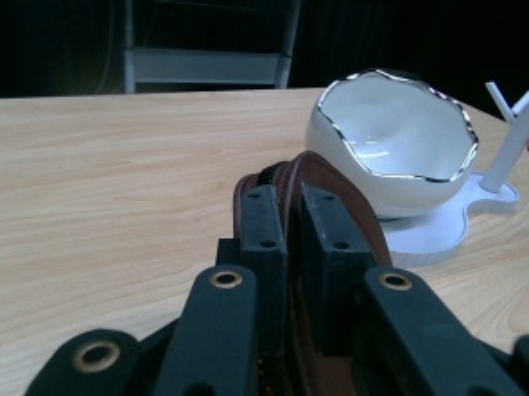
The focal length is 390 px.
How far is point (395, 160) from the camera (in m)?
0.370
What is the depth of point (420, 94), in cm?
34.3
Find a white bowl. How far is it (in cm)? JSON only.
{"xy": [393, 131], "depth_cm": 37.5}
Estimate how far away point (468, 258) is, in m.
0.324
